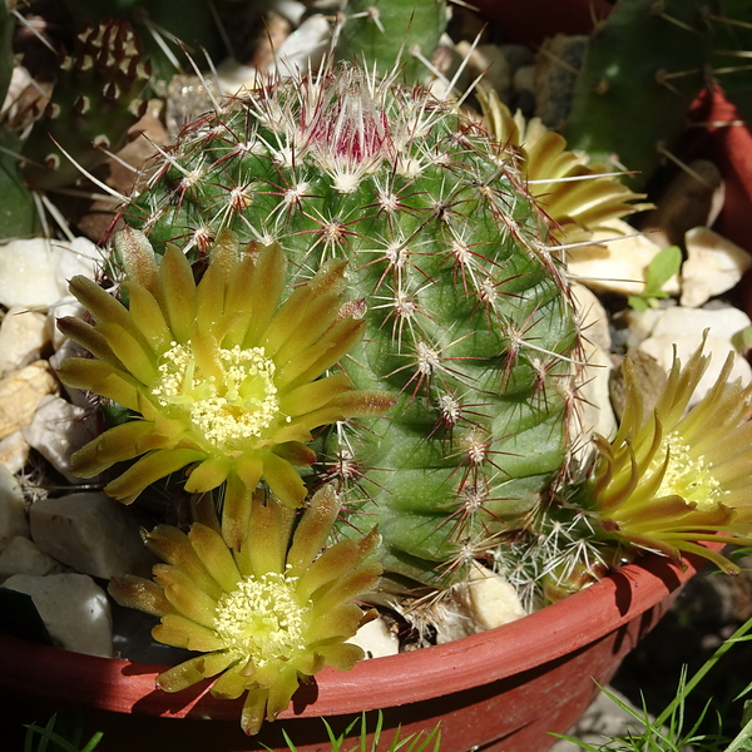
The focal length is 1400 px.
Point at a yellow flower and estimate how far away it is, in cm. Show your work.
Pixel: (214, 372)
Endpoints: (67, 360), (390, 400)
Span in the image = sqrt((390 - 67)**2 + (400 - 360)**2) = 325 px
Physical span ~ 2.5 cm
Distance from the camera = focal length * physical span / span in the image = 1400 * 2.5 / 325 = 10.8 cm
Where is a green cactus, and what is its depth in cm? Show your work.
Pixel: (406, 291)
Endpoints: (278, 84), (523, 520)
Span in the image = sqrt((523 - 278)**2 + (520 - 84)**2) = 500 px
Physical span ~ 4.2 cm
Distance from the camera = focal length * physical span / span in the image = 1400 * 4.2 / 500 = 11.8 cm
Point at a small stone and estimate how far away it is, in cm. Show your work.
Pixel: (90, 534)
Endpoints: (30, 510), (153, 560)
Span in the image = sqrt((153 - 30)**2 + (560 - 510)**2) = 133 px
Physical span ~ 1.3 cm
Distance from the camera = focal length * physical span / span in the image = 1400 * 1.3 / 133 = 13.7 cm
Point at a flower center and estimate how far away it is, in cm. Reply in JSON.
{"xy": [221, 391], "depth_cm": 11.2}
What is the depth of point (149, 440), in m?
0.104
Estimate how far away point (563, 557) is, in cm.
13.5
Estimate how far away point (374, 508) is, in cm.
12.2
